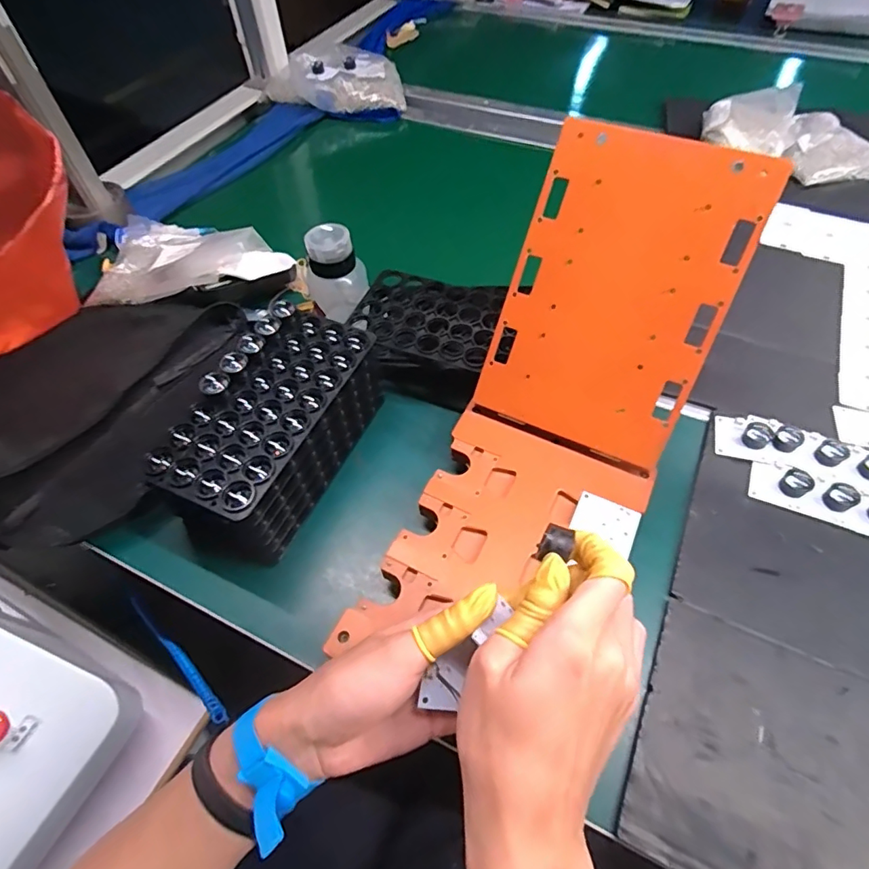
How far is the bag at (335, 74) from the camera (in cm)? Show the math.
Edge pixels: (264, 88), (403, 88)
Real span ≈ 24.5 cm
Apparent span = 403 - 264 = 139 px
Focal length ≈ 500 px
Depth = focal length * real span / apparent span = 500 * 24.5 / 139 = 88.1 cm
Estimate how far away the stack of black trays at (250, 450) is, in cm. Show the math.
Edge pixels: (350, 326), (201, 548)
Real span ≈ 22.9 cm
Apparent span = sqrt((350 - 201)^2 + (548 - 326)^2) = 267 px
Depth = focal length * real span / apparent span = 500 * 22.9 / 267 = 42.9 cm
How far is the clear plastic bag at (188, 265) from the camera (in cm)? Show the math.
Edge pixels: (103, 271), (296, 261)
Real span ≈ 22.7 cm
Apparent span = sqrt((296 - 103)^2 + (271 - 261)^2) = 193 px
Depth = focal length * real span / apparent span = 500 * 22.7 / 193 = 58.8 cm
